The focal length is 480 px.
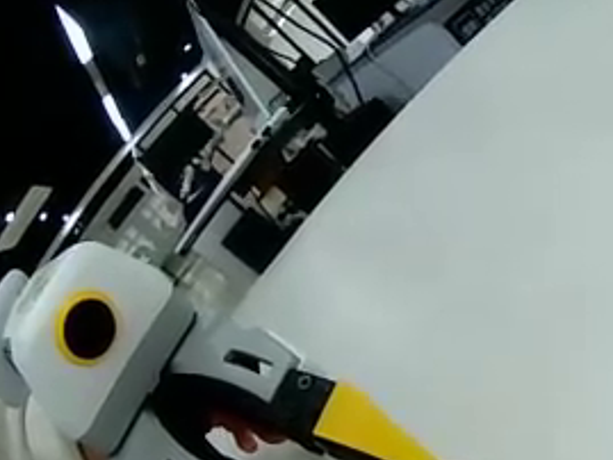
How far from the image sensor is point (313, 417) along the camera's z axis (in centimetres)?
14.8

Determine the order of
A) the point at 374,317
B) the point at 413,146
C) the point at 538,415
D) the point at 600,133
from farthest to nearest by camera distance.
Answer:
the point at 413,146 > the point at 374,317 > the point at 600,133 > the point at 538,415

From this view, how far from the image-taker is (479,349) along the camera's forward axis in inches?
7.41

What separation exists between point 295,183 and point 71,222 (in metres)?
3.111

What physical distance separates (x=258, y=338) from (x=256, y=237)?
12.937ft

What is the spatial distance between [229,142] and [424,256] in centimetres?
439.0

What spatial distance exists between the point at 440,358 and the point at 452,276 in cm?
5.5

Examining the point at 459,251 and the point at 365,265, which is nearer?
the point at 459,251

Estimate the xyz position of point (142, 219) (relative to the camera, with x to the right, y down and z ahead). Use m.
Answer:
(-1.863, -0.157, 5.234)

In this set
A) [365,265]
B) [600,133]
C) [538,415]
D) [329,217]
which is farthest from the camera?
[329,217]

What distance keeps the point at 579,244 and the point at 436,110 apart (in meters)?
0.363

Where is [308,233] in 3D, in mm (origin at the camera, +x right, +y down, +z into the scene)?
(3, 4, 562)

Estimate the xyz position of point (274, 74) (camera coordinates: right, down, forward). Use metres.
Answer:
(-0.063, -0.260, 0.781)

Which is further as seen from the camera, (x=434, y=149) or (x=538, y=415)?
(x=434, y=149)

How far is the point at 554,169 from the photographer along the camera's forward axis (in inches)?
9.31

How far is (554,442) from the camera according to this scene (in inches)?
4.92

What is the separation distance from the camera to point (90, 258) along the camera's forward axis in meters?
0.165

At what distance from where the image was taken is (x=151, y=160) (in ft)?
12.088

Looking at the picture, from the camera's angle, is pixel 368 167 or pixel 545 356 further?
pixel 368 167

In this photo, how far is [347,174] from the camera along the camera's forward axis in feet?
2.015

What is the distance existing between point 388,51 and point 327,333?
2.167 metres

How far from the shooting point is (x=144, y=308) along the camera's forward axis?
0.564 ft

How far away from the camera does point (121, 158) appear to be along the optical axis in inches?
207.58
